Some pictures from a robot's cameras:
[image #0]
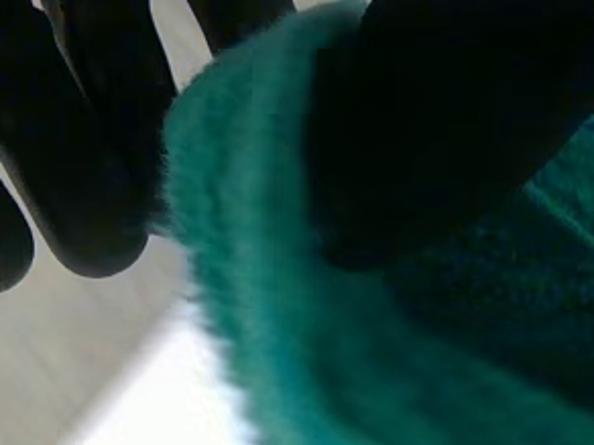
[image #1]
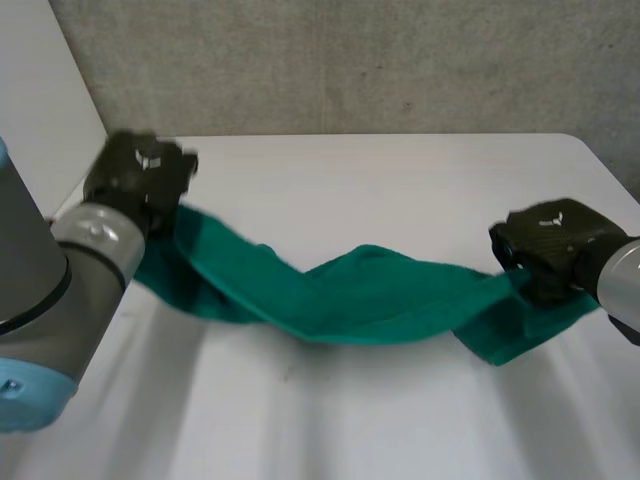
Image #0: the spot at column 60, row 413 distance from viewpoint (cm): 70
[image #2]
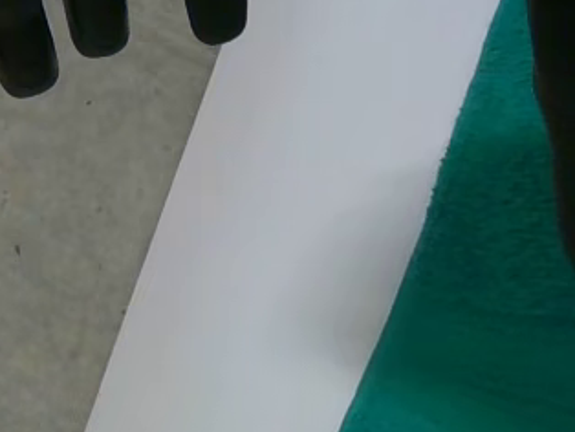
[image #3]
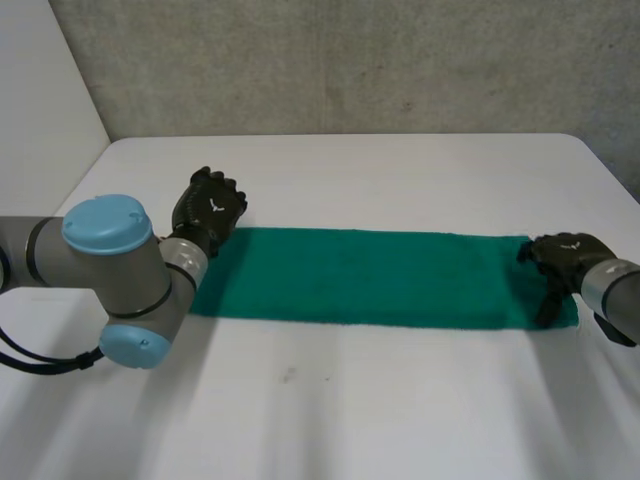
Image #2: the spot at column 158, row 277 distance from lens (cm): 54
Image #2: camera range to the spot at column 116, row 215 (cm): 58
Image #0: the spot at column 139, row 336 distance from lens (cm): 73
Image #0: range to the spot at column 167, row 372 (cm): 66
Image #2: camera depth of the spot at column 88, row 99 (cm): 57
